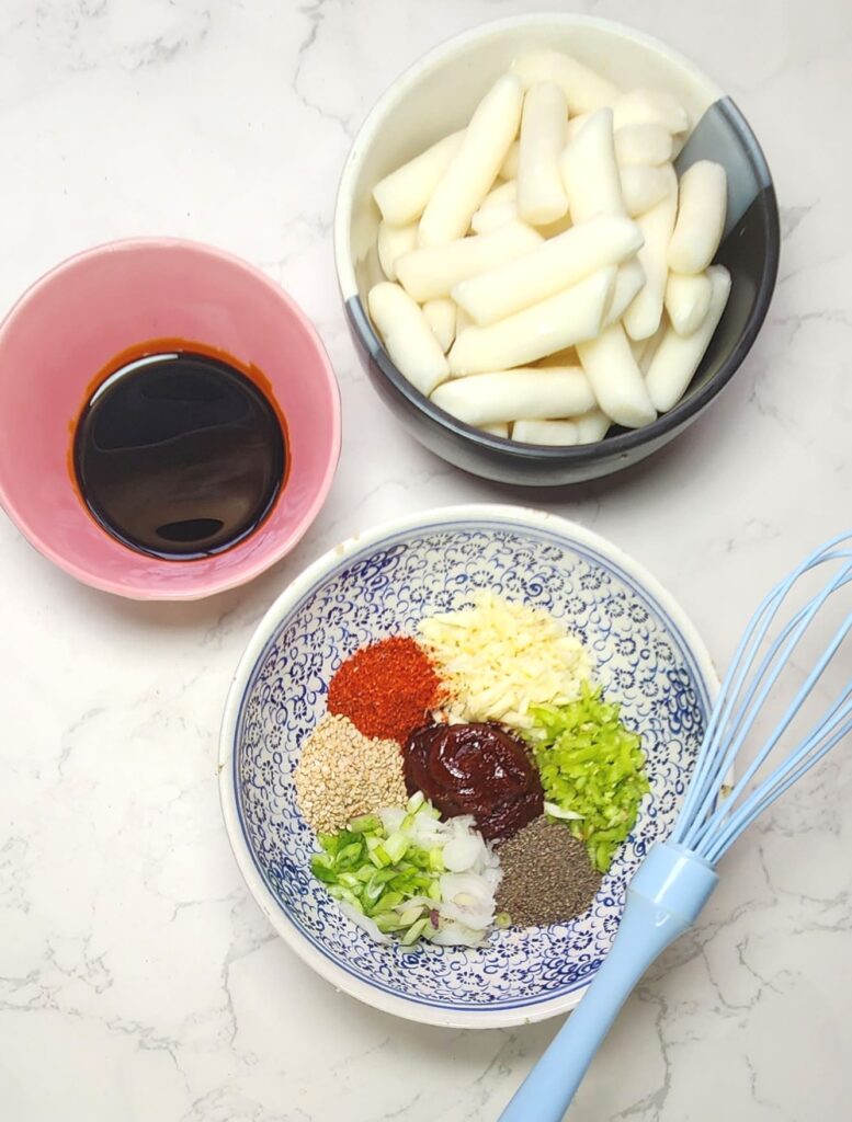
* **point (142, 674) depth value (cm):** 53.7
* **point-to-point distance the minced garlic located at (506, 660)–the ground black pepper located at (545, 876) (cm):** 6.6
* **the minced garlic camera distance (cm):** 52.3
* **distance from camera to the ground black pepper (cm):** 51.7
* **depth reading for point (777, 893) (cm):** 54.3
* **camera-to-point (643, 780) distance (cm):** 52.3
